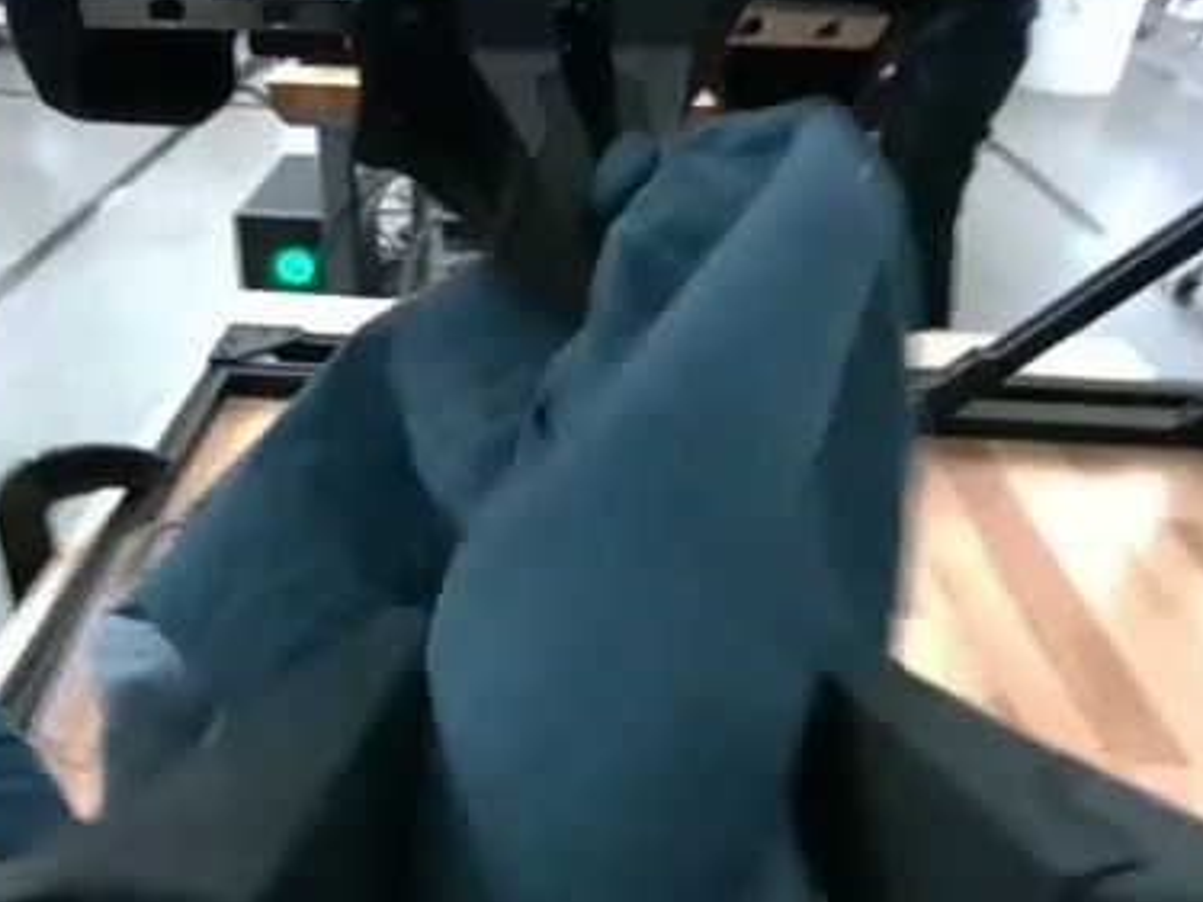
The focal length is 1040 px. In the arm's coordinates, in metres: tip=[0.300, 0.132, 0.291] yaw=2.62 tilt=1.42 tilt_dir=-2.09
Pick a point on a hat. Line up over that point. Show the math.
Hat: pixel (614, 701)
Where the gripper would land: (624, 668)
Error right in the picture ≈ -0.003 m
Error up in the picture ≈ -0.018 m
Picture right, in the arm's axes = (cos(yaw), sin(yaw)) = (cos(2.62), sin(2.62)) = (-0.867, 0.498)
Picture up, in the arm's axes = (-sin(yaw), cos(yaw)) = (-0.498, -0.867)
Move = error right × picture right + error up × picture up = -0.003 × (-0.867, 0.498) + (-0.018) × (-0.498, -0.867) = (0.012, 0.014) m
Goal = tip + move = (0.300, 0.132) + (0.012, 0.014) = (0.312, 0.146) m
Distance to move = √(0.012² + 0.014²) = 0.018 m
Already lined up (within 0.02 m)? 0.018 < 0.02, so yes
